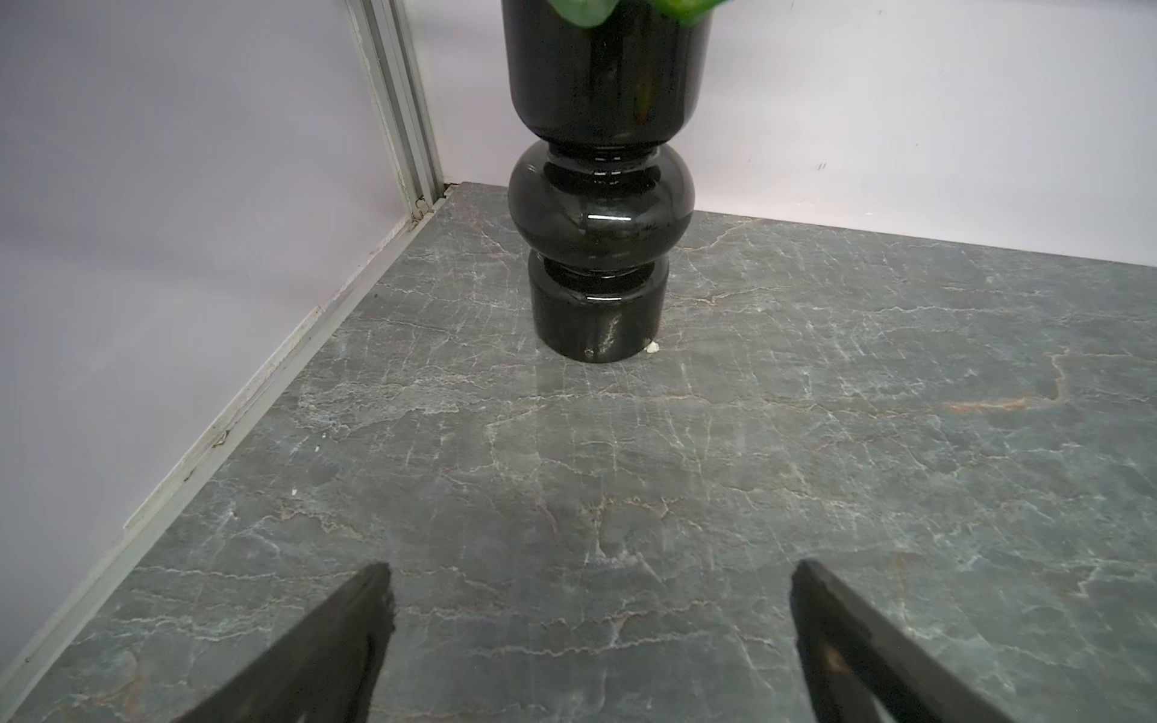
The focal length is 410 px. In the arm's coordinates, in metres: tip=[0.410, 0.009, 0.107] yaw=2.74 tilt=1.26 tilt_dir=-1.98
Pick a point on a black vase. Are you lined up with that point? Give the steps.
Black vase: pixel (600, 247)
Going straight down, the gripper lands at: (578, 672)
Gap right in the image ≈ 0.008 m
Gap up in the image ≈ 0.152 m
Image right, in the arm's axes = (cos(yaw), sin(yaw)) = (cos(2.74), sin(2.74)) = (-0.920, 0.391)
Image up, in the arm's axes = (-sin(yaw), cos(yaw)) = (-0.391, -0.920)
Move = gap right × image right + gap up × image up = 0.008 × (-0.920, 0.391) + 0.152 × (-0.391, -0.920) = (-0.067, -0.137) m
New position = tip + move = (0.410, 0.009) + (-0.067, -0.137) = (0.343, -0.128) m
Distance to move = √((-0.067)² + (-0.137)²) = 0.153 m
Lined up (within 0.02 m)? 0.153 ≥ 0.02, so no
